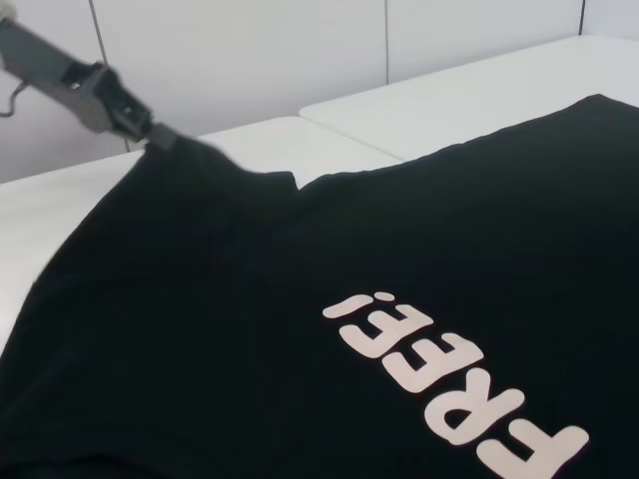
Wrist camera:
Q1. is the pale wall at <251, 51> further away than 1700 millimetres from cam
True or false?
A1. False.

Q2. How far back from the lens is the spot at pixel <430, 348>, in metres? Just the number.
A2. 0.351

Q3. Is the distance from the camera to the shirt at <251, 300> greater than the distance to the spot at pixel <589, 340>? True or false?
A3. True.

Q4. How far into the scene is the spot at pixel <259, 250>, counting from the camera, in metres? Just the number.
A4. 0.464

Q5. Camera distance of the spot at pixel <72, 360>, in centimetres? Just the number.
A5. 36.5

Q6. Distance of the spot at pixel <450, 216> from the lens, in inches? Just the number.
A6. 19.4

